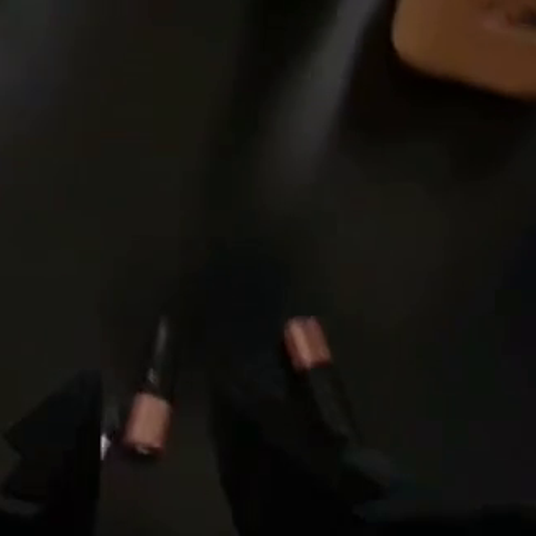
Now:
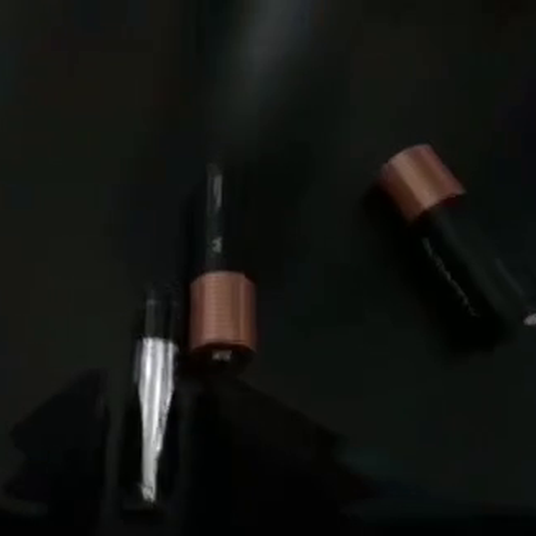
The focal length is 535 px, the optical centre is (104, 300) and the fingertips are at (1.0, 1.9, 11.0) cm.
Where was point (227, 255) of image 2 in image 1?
[160, 388]
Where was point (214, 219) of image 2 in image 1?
[156, 358]
